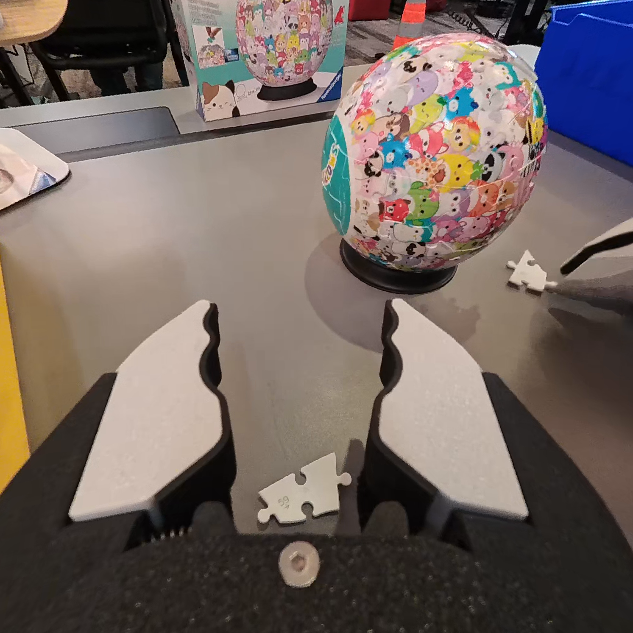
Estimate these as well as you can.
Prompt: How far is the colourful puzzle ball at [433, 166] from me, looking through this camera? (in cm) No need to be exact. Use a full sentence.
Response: The range from the camera to the colourful puzzle ball at [433, 166] is 17 centimeters.

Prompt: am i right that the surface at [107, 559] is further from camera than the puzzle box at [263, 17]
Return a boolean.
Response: False

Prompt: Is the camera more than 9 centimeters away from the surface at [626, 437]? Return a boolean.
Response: True

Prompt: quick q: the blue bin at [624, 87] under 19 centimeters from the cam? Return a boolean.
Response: False

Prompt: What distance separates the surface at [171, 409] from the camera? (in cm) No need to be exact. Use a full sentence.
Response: From where the picture was taken, the surface at [171, 409] is about 8 centimeters away.

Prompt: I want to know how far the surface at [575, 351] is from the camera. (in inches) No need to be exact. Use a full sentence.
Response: Looking through the camera, the surface at [575, 351] is about 9 inches away.

